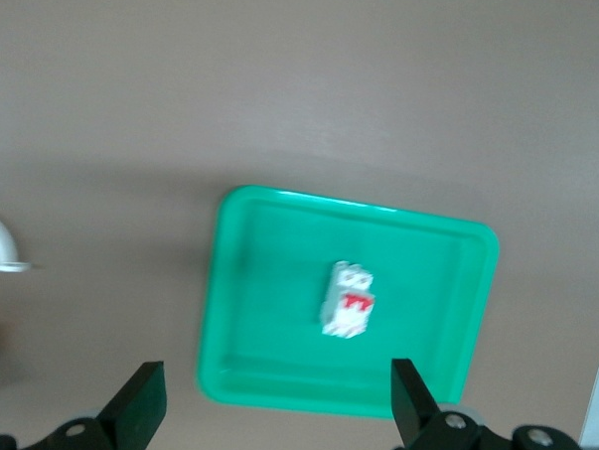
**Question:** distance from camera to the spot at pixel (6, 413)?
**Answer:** 462 millimeters

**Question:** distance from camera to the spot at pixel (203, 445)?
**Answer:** 494 millimeters

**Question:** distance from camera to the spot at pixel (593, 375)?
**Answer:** 532 millimeters

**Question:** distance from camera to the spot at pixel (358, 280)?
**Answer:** 424 millimeters

